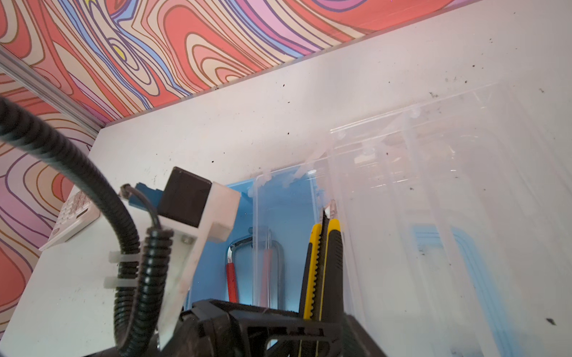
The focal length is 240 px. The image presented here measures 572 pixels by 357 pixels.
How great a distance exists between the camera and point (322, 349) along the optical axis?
0.149m

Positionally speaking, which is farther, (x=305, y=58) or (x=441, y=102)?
(x=305, y=58)

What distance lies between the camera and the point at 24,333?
41.2cm

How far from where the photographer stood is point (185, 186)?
139 millimetres

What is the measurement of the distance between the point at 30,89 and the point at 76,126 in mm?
125

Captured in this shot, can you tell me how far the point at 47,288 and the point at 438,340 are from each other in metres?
0.671

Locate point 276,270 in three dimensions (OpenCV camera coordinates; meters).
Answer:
(-0.013, 0.111, 0.305)

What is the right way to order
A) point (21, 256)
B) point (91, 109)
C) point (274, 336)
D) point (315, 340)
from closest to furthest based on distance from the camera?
point (274, 336) → point (315, 340) → point (21, 256) → point (91, 109)

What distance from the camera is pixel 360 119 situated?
37.9cm

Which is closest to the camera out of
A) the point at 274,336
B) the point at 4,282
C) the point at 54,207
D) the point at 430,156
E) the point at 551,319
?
the point at 274,336

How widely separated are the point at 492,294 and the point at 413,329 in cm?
7.5

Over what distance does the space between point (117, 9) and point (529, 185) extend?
69.1 centimetres

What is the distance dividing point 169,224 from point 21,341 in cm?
58.6

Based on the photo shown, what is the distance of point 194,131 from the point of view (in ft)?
1.682

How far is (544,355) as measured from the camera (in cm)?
20.5

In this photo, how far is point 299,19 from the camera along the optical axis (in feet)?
1.549

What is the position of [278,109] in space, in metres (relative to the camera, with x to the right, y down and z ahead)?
(-0.017, -0.116, 0.450)

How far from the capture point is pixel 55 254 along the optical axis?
1.602 ft

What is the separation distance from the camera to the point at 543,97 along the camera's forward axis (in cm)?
30.5

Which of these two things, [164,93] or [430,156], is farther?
[164,93]

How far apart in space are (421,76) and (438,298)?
28.4 centimetres

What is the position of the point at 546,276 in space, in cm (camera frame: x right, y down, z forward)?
(22.6, 8.1, 22.8)
